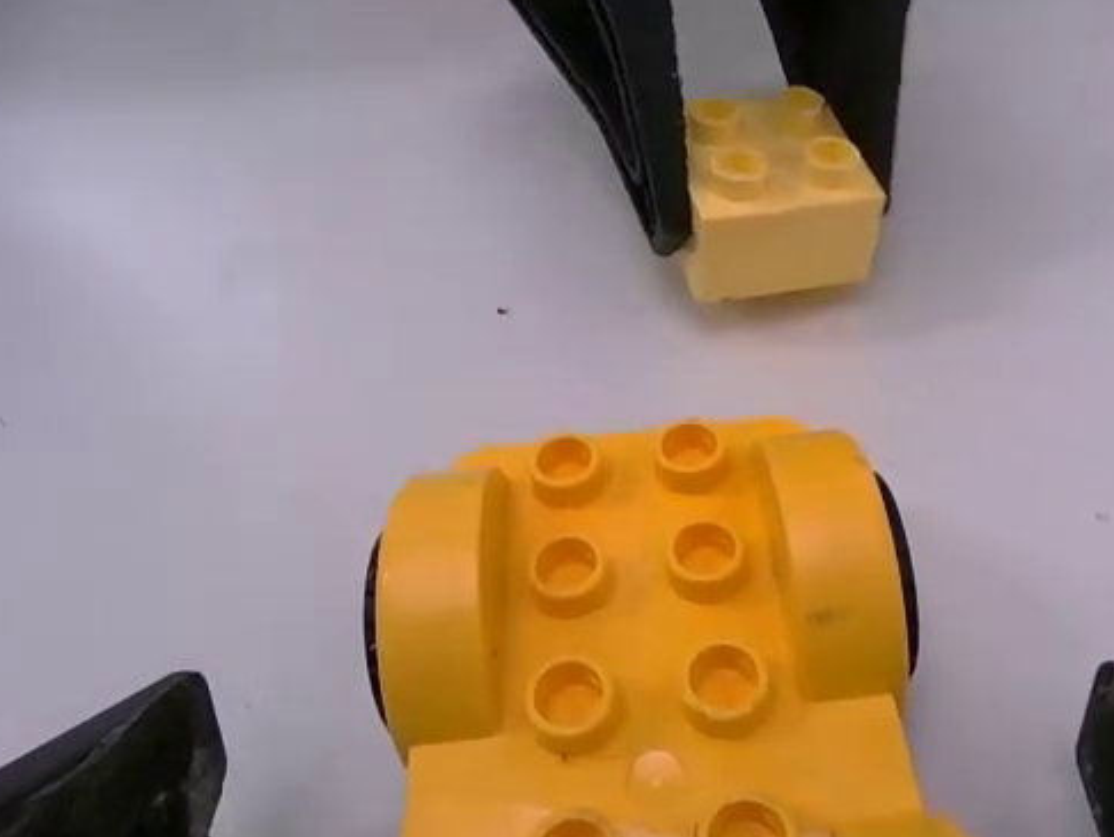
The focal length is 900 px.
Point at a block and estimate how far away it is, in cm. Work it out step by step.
Pixel: (789, 205)
Edges: (693, 203), (875, 179)
Size in the image = √((875 − 693)² + (203 − 179)²) = 184 px
Physical size ≈ 3.2 cm
Depth = focal length × physical size ÷ size in the image = 900 × 3.2 ÷ 184 = 15.7 cm
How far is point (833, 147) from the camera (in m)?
0.158
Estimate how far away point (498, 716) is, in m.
0.096
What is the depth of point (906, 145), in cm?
21.0
